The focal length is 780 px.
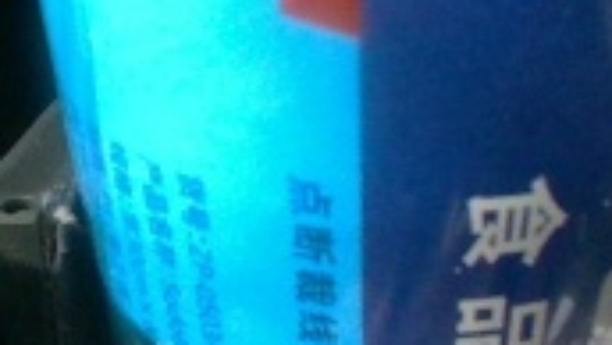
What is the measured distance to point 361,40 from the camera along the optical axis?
45mm

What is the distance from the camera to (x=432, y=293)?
55mm

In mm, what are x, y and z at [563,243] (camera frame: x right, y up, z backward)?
(18, -5, -55)

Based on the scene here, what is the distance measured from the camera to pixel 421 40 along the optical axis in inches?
1.78

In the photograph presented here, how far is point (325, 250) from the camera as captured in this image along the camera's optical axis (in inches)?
2.10

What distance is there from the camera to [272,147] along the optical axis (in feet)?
0.164

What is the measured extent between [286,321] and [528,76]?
0.082ft

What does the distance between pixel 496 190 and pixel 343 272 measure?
0.039 feet

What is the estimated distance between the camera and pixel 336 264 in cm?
5.4

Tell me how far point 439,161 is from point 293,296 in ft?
0.049

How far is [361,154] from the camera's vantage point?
0.049 metres

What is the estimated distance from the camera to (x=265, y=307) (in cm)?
5.8

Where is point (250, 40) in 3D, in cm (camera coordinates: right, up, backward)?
(-0.3, 0.8, -4.6)

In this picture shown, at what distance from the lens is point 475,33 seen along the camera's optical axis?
45 mm

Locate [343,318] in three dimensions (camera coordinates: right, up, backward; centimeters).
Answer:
(0.3, -1.0, -5.6)
